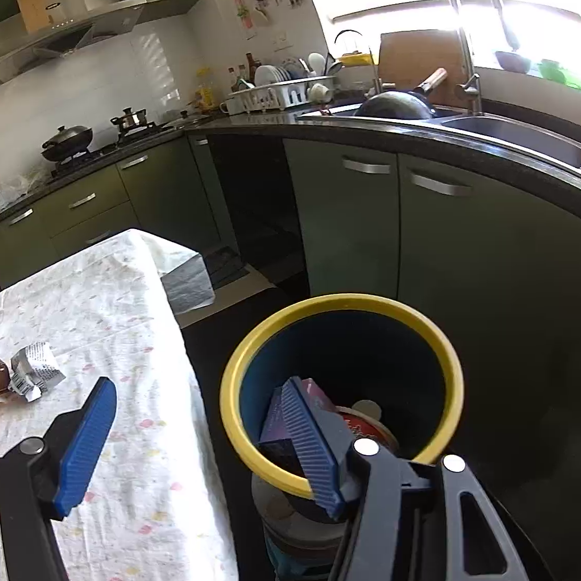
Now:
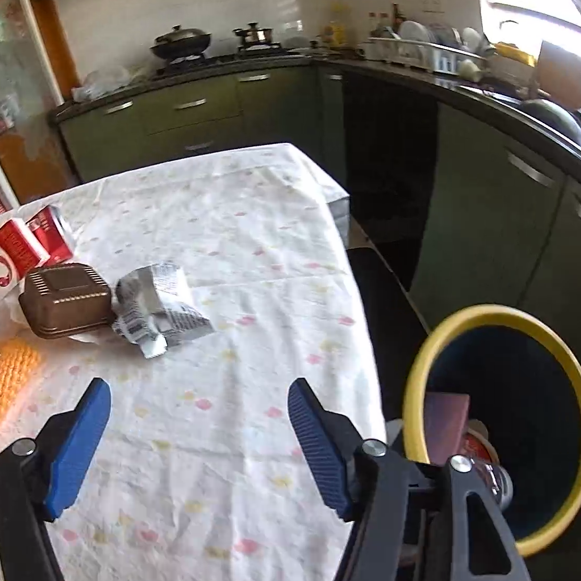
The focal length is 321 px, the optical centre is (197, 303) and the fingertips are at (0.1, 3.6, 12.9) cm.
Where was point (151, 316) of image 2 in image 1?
[27, 375]
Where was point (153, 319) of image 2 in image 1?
[28, 377]
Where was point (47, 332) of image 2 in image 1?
out of view
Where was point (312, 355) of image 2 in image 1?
[124, 377]
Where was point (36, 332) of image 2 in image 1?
out of view
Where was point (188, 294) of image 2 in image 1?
[53, 359]
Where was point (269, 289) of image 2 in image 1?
[102, 343]
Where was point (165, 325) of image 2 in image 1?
[37, 380]
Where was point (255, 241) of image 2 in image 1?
[98, 314]
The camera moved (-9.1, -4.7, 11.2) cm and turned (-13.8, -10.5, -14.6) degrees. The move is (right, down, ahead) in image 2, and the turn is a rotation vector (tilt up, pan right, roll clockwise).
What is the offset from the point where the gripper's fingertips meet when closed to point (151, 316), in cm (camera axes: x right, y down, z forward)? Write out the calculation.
Same point in image 1: (27, 375)
Lens distortion: too large to triangulate
Depth ~ 20.5 cm
Right of the camera = (x - centre x) * depth / focal length = (151 - 197) * 20.5 / 321 = -2.9 cm
Down from the camera = (y - centre y) * depth / focal length = (316 - 303) * 20.5 / 321 = 0.8 cm
From the fingertips = (right, down, depth) - fingertips = (-2.9, 0.8, 20.5) - (0.1, 3.6, 12.9) = (-3.0, -2.8, 7.6) cm
If I closed now, would that point be between the fingertips? no
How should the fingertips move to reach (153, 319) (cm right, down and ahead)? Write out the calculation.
Same point in image 1: (28, 377)
Lens distortion: too large to triangulate
Depth ~ 20.5 cm
Right of the camera = (x - centre x) * depth / focal length = (153 - 197) * 20.5 / 321 = -2.8 cm
Down from the camera = (y - centre y) * depth / focal length = (319 - 303) * 20.5 / 321 = 1.0 cm
From the fingertips = (right, down, depth) - fingertips = (-2.8, 1.0, 20.5) - (0.1, 3.6, 12.9) = (-2.9, -2.6, 7.6) cm
If I closed now, would that point be between the fingertips? no
